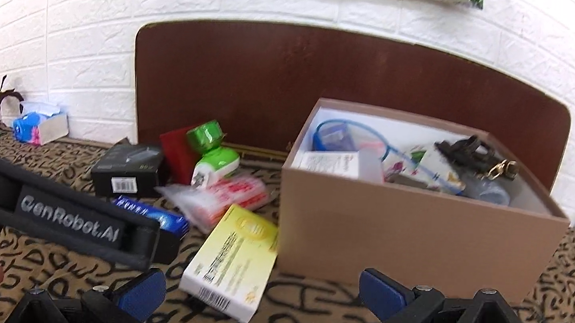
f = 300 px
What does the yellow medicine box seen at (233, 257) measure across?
about 2.6 inches
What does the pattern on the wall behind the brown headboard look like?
The white wall has a raised brick-like pattern.
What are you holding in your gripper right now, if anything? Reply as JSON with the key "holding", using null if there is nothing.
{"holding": null}
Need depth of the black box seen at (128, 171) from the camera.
about 14.5 inches
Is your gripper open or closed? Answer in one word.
Open
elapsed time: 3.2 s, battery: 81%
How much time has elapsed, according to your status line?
3.2 seconds
